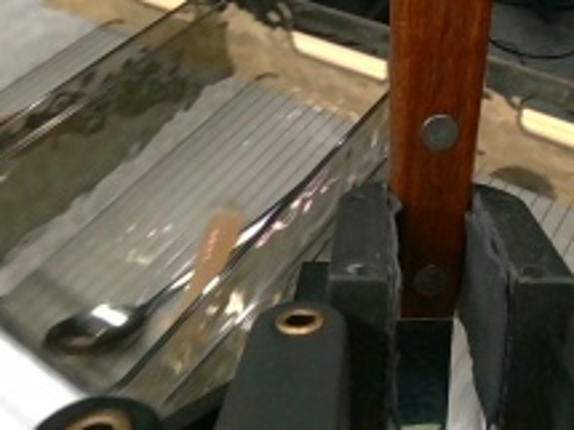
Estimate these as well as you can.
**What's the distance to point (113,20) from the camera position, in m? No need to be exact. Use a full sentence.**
Point (113,20) sits 0.53 m from the camera.

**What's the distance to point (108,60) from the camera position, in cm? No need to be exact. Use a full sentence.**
In camera coordinates, point (108,60) has a depth of 37 cm.

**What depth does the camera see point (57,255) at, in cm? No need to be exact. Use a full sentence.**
Point (57,255) is at a depth of 38 cm.

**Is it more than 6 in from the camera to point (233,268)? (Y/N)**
Y

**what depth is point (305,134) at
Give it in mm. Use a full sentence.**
The camera is separated from point (305,134) by 405 mm.

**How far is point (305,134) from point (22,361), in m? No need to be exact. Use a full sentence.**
Going straight from point (305,134) to point (22,361) covers 0.21 m.

